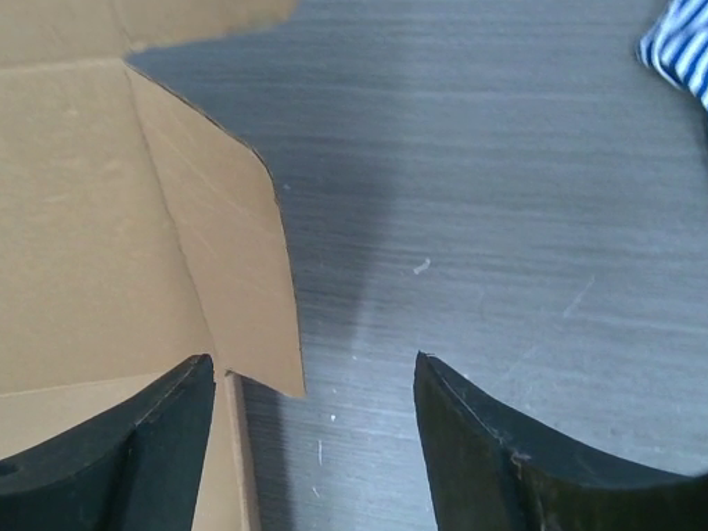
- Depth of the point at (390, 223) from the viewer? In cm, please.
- 34.7 cm
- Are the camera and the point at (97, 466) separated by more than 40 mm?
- yep
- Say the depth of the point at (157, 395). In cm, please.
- 10.8 cm
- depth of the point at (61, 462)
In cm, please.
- 7.2 cm
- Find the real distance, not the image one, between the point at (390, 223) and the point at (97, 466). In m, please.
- 0.286 m
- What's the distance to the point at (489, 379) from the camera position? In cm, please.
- 33.3 cm
